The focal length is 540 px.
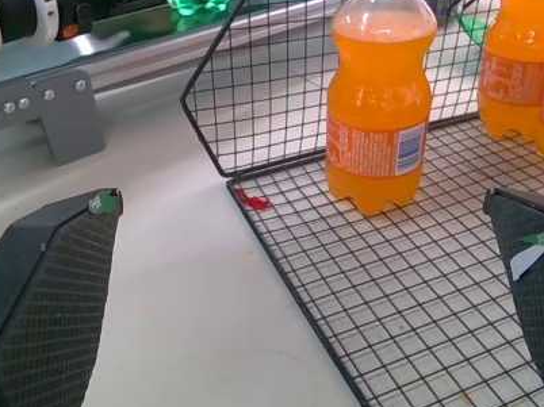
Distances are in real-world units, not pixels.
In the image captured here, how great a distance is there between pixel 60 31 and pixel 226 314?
0.23 m

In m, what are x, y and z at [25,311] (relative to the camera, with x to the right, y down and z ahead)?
(-0.029, 0.013, 0.063)

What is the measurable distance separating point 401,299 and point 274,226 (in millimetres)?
93

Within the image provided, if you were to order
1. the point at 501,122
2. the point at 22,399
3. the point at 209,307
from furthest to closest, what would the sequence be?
the point at 501,122, the point at 209,307, the point at 22,399

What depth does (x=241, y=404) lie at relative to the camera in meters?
0.24

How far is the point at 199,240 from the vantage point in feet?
1.10

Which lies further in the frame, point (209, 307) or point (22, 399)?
point (209, 307)

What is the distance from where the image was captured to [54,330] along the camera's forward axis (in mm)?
70

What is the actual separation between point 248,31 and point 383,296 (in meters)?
0.29

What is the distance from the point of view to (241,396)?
0.813 ft

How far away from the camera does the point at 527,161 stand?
38.5 cm

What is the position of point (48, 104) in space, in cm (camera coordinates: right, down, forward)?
(-16.3, -7.2, 38.1)

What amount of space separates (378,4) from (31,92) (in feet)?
0.80

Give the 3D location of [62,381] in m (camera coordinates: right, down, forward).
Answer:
(-0.028, 0.024, 0.072)

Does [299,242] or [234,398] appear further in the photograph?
[299,242]

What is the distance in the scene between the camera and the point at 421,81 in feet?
1.00

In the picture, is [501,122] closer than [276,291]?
No

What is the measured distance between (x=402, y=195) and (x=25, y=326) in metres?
0.30

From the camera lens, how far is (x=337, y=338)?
0.891 feet

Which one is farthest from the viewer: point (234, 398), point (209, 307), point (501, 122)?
point (501, 122)

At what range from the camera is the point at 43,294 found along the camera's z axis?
68 mm

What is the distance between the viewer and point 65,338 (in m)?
0.07

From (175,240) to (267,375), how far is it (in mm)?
114
